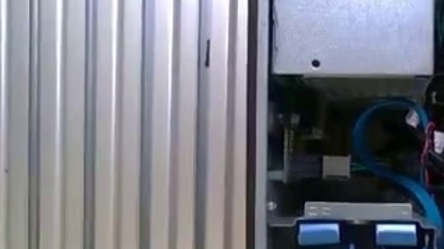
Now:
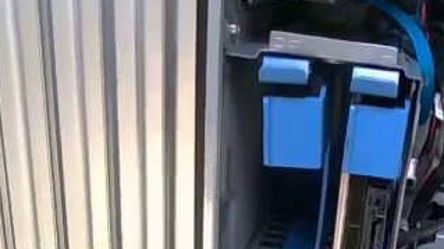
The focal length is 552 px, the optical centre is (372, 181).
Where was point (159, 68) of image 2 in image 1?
out of view
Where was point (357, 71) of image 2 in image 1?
[379, 227]
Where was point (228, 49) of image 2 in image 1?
[271, 222]
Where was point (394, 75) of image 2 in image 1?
[412, 227]
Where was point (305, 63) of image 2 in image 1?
[335, 225]
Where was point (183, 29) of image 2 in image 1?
[211, 220]
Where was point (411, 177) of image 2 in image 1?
out of view
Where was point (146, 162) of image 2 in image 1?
out of view
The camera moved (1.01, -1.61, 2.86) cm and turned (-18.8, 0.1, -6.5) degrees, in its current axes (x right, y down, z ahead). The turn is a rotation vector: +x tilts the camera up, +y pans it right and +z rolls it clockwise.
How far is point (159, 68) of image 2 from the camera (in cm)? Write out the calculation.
In image 1: out of view, so can't triangulate
Depth by eye ≈ 34.8 cm
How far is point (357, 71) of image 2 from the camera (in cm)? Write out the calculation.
In image 1: (379, 227)
Lens distortion: small
With the camera's turn undone = (379, 227) rotated by (18.8, -0.1, 6.5) degrees = (383, 44)
Disparity in y = 44 - 71 = -27 px
Pixels from centre = 44 - 181 = -137 px
Depth = (focal length × move down - pixels from centre × move ahead) / disparity = (552 × (-1.61) - (-137) × 2.86) / (-27) = (-888.72 - (-391.82)) / (-27) = -496.9 / (-27) = 18.4 cm
